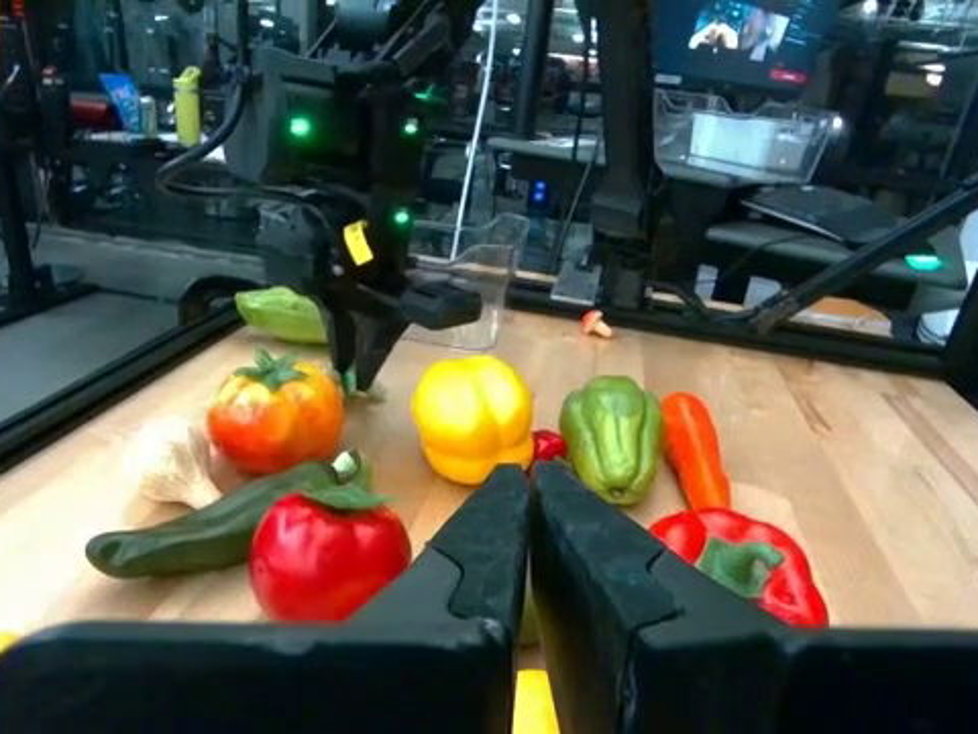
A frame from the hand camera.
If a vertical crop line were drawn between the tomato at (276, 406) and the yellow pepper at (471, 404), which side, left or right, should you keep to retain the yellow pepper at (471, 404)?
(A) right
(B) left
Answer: A
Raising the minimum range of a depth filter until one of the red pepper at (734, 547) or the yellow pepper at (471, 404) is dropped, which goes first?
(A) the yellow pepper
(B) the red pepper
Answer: B
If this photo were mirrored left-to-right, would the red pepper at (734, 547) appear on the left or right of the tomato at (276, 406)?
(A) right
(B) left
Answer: B
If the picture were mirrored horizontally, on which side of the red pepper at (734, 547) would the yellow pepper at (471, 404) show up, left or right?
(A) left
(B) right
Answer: B
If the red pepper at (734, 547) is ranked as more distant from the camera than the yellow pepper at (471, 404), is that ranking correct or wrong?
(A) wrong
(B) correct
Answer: A
